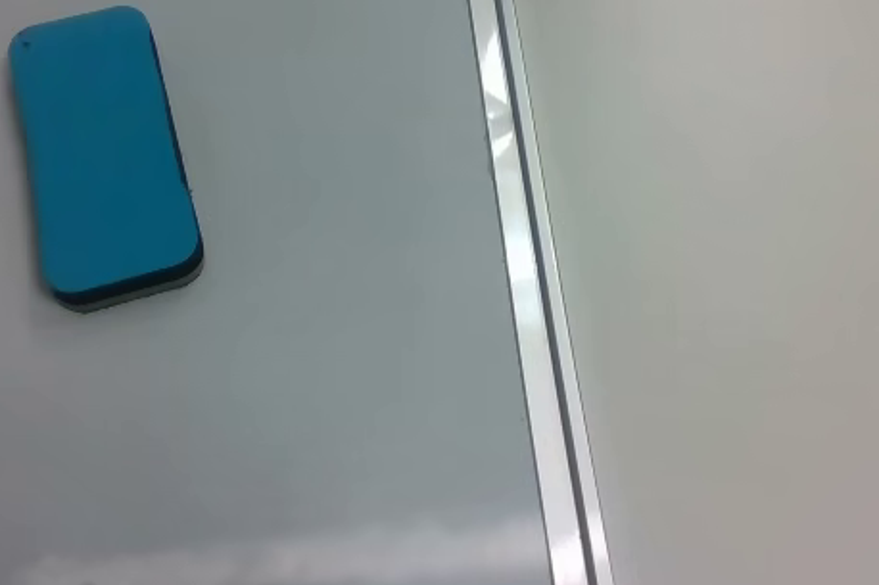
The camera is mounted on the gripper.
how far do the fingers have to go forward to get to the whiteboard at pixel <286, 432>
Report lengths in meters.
approximately 0.217 meters
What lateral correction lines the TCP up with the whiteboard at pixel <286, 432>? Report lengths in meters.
left: 0.032 meters
